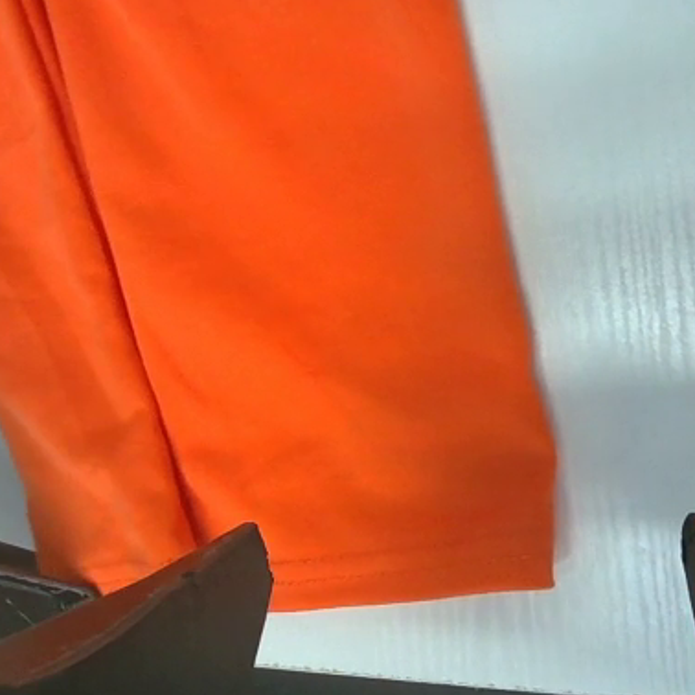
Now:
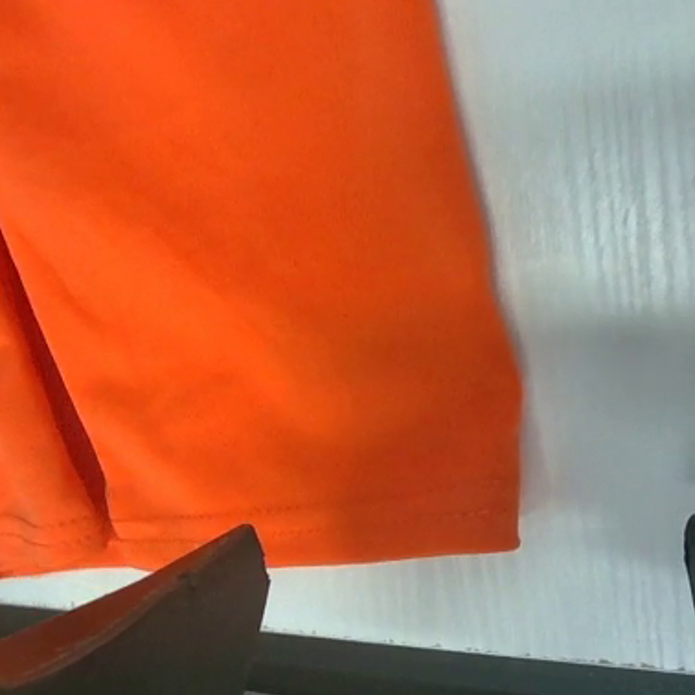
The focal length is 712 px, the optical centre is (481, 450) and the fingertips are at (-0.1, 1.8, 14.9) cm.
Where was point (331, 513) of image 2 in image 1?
[393, 558]
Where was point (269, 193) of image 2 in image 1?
[354, 296]
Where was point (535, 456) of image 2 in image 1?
[572, 510]
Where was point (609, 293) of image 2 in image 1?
[637, 379]
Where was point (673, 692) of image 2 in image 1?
out of view
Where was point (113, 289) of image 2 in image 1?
[220, 372]
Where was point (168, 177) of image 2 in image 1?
[273, 284]
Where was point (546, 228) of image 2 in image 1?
[585, 329]
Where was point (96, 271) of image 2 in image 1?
[207, 357]
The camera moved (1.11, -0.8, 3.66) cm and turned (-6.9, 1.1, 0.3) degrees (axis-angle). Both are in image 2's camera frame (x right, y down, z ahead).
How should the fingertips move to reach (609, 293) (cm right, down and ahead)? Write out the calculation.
Match in image 1: (637, 379)
Lens distortion: small
Without the rotation = (637, 379) rotated by (6.9, -1.1, -0.3) degrees = (625, 291)
Disparity in x = 625 - 609 = 16 px
Pixels from centre = 625 - 481 = 144 px
Depth = (focal length * move right - pixels from centre * move ahead) / disparity = (712 * 1.11 - 144 * 3.66) / 16 = (790.32 - 527.04) / 16 = 263.28 / 16 = 16.5 cm
Right of the camera = (x - centre x) * depth / focal length = (609 - 481) * 16.5 / 712 = 3.0 cm
Down from the camera = (y - centre y) * depth / focal length = (293 - 450) * 16.5 / 712 = -3.6 cm
From the fingertips = (right, down, depth) - fingertips = (3.0, -3.6, 16.5) - (-0.1, 1.8, 14.9) = (3.1, -5.4, 1.6) cm
Between the fingers? no
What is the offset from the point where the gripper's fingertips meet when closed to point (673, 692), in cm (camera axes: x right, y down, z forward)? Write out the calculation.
Match in image 1: out of view, so can't triangulate
Depth: about 19.5 cm
Right of the camera = (x - centre x) * depth / focal length = (673 - 481) * 19.5 / 712 = 5.3 cm
Down from the camera = (y - centre y) * depth / focal length = (692 - 450) * 19.5 / 712 = 6.6 cm
From the fingertips = (right, down, depth) - fingertips = (5.3, 6.6, 19.5) - (-0.1, 1.8, 14.9) = (5.4, 4.8, 4.6) cm
Between the fingers? no
